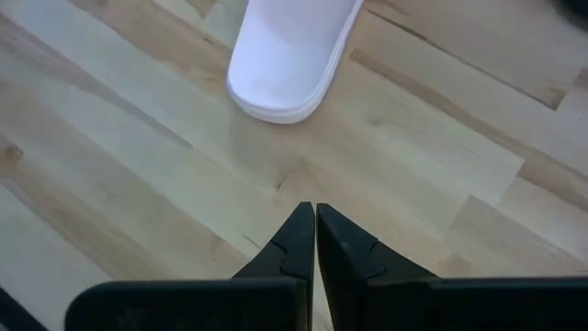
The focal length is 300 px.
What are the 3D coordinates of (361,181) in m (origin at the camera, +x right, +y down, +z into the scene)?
(0.053, 0.012, 0.231)

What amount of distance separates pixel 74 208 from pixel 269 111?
18.8 centimetres

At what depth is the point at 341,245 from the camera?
0.07 m

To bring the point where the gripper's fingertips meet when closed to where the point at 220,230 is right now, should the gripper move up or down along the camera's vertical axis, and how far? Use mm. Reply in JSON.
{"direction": "down", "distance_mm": 33}

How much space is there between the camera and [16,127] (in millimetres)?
272

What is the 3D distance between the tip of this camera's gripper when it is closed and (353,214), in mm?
126

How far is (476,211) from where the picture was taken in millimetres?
219

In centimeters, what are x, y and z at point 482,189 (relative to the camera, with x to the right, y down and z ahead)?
(14.2, 1.8, 22.1)

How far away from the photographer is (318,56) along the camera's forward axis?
0.24 meters

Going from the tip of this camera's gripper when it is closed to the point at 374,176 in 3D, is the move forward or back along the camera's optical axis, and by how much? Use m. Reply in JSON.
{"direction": "forward", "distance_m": 0.121}

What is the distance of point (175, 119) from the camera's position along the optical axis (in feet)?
0.83

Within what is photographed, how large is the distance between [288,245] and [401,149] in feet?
0.60

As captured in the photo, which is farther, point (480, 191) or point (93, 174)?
point (93, 174)

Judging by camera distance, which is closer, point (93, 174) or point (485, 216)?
point (485, 216)

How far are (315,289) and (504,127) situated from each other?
7.44 inches

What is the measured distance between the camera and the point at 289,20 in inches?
9.84

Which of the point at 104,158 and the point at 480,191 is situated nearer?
the point at 480,191

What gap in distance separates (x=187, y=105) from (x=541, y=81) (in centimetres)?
28.3

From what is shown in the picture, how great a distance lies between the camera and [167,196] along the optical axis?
24.6 centimetres

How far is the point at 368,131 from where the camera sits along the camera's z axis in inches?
9.27

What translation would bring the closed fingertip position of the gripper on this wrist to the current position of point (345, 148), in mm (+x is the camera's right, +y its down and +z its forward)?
(31, -32, 126)

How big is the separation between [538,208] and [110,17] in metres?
0.39

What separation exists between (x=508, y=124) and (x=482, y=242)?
0.299 feet

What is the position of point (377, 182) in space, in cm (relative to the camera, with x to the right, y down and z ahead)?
(6.5, 1.3, 23.0)

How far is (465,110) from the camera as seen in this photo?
0.23 m
